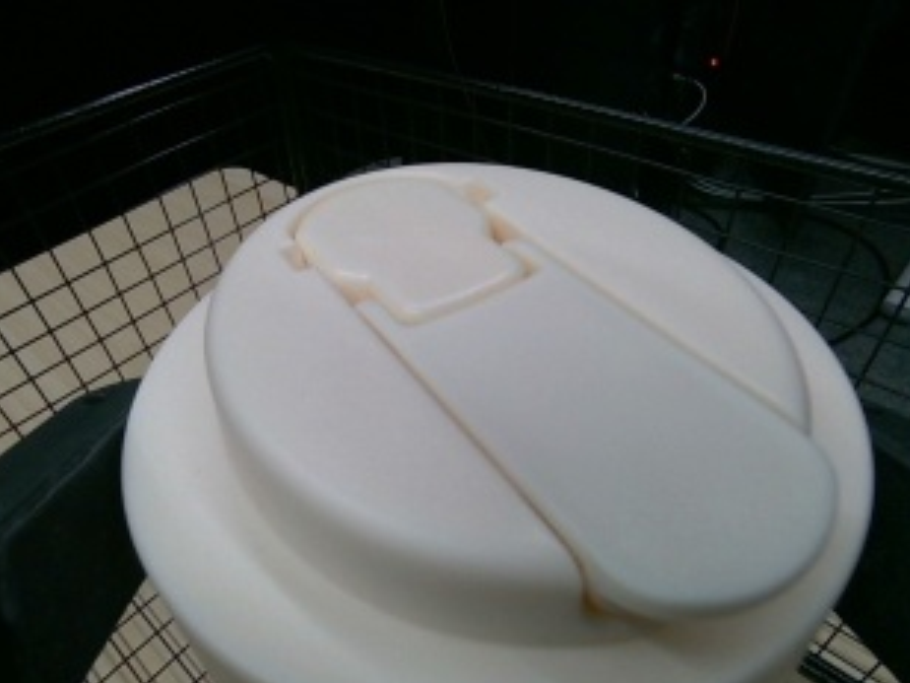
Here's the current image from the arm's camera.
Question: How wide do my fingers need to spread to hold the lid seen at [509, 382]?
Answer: 5.8 centimetres

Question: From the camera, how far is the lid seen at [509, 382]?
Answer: 6.2 centimetres

